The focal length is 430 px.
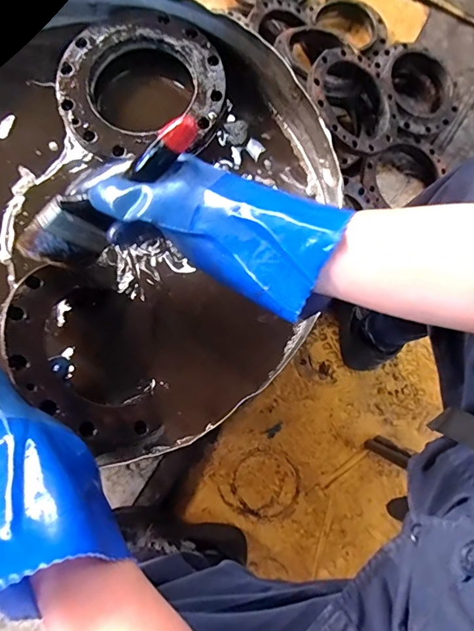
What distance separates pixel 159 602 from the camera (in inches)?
11.53

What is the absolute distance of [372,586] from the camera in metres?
0.387

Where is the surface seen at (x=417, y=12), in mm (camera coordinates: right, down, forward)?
(432, -727, 1038)

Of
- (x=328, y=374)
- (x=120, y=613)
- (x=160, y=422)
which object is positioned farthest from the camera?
(x=328, y=374)

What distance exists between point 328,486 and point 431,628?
0.517 m

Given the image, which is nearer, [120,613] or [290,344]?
[120,613]

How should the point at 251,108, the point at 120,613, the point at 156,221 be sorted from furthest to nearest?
the point at 251,108
the point at 156,221
the point at 120,613

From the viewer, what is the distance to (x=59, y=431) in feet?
1.092

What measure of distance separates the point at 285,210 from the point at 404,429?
617 mm

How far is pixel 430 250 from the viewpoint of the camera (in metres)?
0.284

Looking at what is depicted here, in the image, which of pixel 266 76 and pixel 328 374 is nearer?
pixel 266 76

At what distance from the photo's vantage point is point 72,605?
27.1 centimetres

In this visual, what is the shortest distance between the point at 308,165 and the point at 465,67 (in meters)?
0.743

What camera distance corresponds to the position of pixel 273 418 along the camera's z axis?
0.795 meters

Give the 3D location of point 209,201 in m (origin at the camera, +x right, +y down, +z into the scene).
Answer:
(-0.022, -0.091, 0.346)

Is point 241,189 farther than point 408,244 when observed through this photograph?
Yes

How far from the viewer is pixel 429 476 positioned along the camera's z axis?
406mm

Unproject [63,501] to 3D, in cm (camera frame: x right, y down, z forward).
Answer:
(-11.4, 12.2, 28.5)

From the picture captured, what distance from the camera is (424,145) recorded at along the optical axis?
34.60 inches

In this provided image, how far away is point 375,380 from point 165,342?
19.18 inches

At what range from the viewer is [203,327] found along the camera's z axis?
0.488 m

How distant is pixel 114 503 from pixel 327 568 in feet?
1.242

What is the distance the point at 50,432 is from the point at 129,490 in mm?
455
